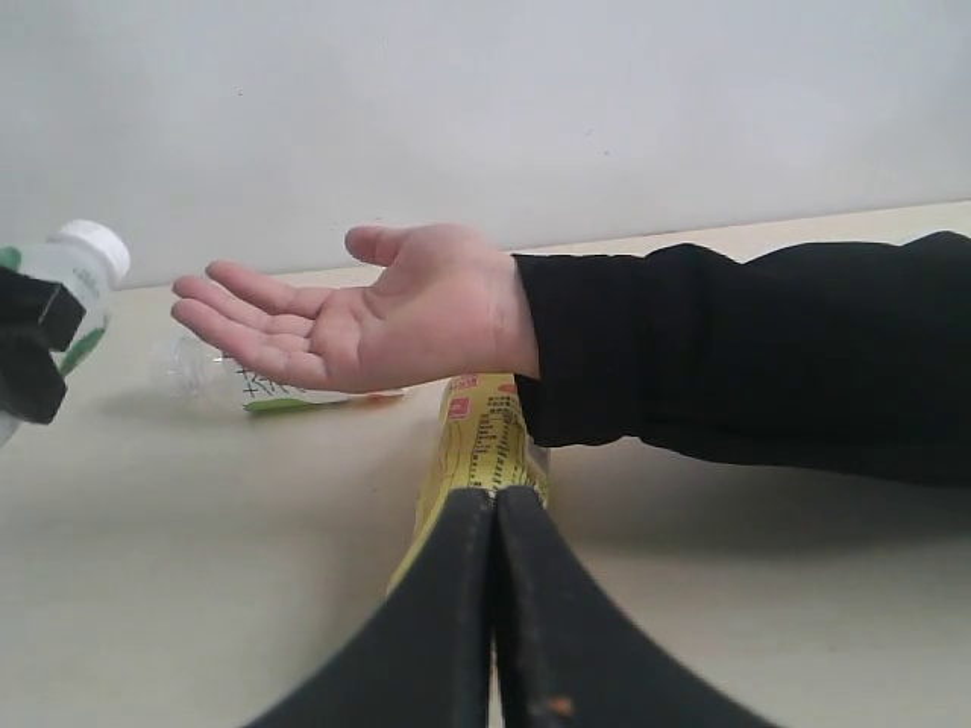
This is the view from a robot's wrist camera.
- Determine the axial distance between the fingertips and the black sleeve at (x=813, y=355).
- 15.5 centimeters
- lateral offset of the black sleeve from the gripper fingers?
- 12.2 centimeters right
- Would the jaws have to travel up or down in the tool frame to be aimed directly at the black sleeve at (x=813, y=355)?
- down
